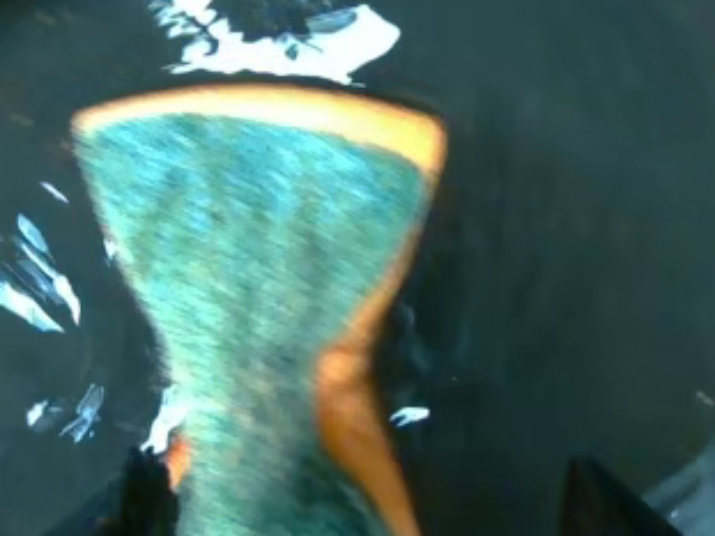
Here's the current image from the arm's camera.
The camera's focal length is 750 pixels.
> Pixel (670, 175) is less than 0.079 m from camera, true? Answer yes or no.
No
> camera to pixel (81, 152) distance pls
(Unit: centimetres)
13.7
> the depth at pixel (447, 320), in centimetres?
14.7
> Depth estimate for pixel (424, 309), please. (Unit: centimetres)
14.6
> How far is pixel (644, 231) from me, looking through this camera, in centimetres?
14.4
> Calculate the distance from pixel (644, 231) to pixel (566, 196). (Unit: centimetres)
1.7
